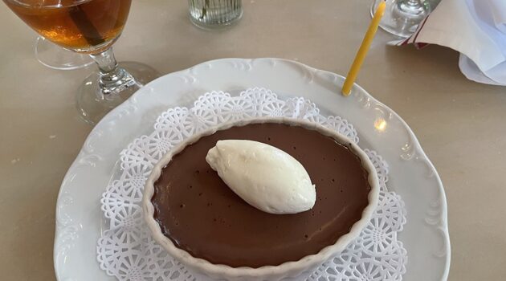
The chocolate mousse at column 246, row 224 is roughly 81 mm across.
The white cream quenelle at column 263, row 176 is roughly 35 mm across.
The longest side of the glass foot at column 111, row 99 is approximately 61 mm.
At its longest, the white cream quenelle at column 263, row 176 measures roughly 66 mm.
